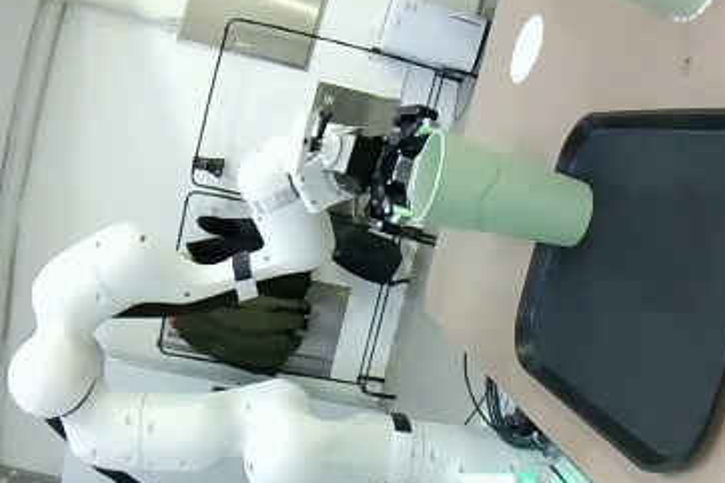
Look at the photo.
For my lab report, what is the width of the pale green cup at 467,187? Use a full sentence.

From the image, the width of the pale green cup at 467,187 is estimated at 6.9cm.

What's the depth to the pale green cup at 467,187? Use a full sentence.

The camera is separated from the pale green cup at 467,187 by 62.2cm.

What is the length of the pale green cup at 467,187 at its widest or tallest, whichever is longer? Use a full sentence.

Lengthwise, the pale green cup at 467,187 comes in at around 16.9cm.

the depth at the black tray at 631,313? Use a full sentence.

The camera sees the black tray at 631,313 at a depth of 57.7cm.

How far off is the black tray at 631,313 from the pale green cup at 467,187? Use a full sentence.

Taking depth into account, the pale green cup at 467,187 and the black tray at 631,313 are 17.7cm apart.

